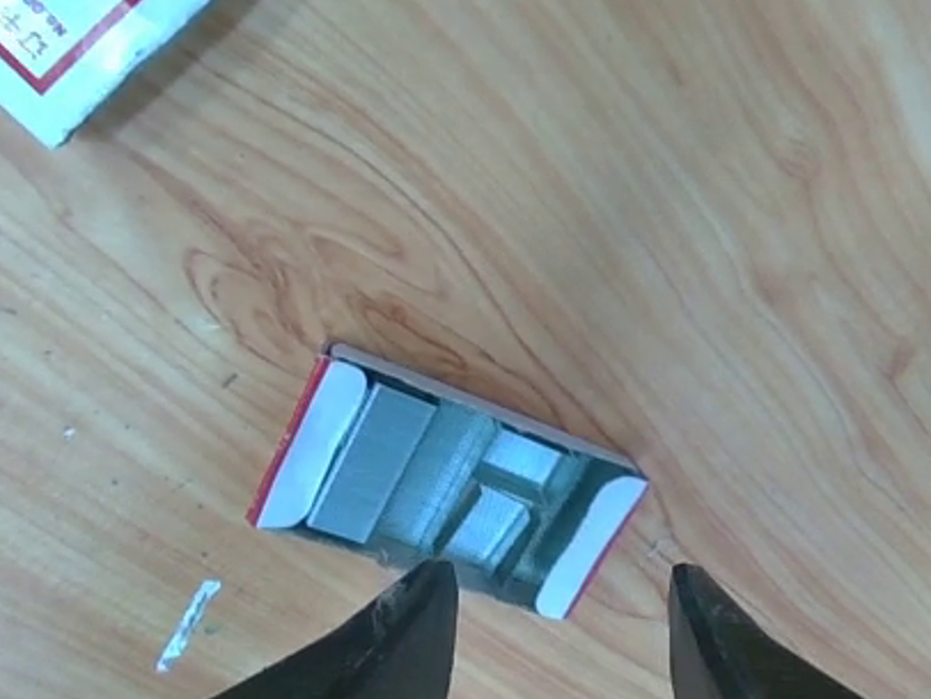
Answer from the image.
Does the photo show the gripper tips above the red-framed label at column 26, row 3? no
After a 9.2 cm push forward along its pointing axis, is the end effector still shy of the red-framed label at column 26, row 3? no
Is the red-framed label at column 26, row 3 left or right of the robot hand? left
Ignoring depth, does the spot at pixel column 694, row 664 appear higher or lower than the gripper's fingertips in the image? lower
